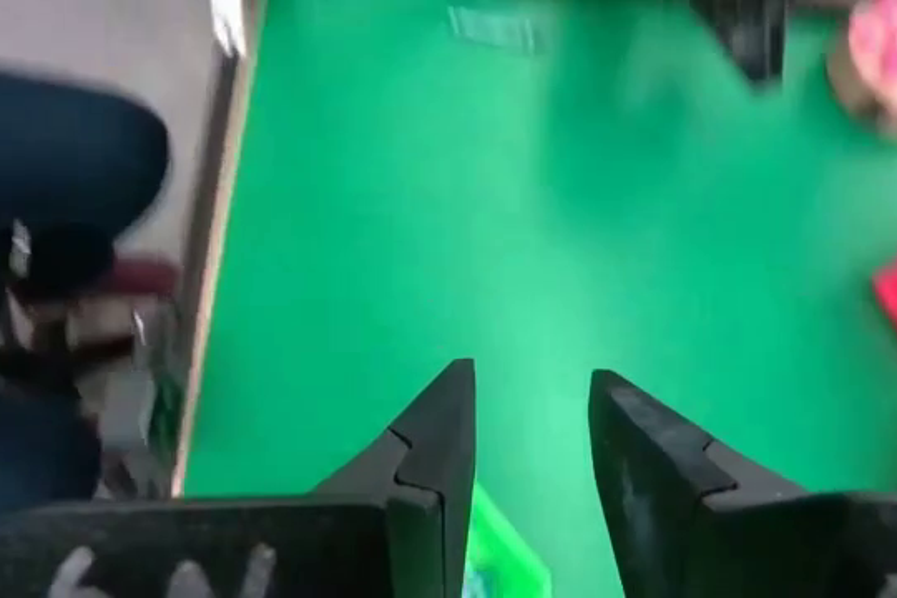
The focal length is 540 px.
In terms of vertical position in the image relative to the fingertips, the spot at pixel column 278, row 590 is further down.
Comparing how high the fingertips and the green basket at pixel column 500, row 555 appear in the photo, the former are higher.
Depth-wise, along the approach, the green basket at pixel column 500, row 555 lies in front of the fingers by 6.3 in.
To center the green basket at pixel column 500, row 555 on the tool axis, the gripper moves 0.1 in to the right and 8.3 in down.
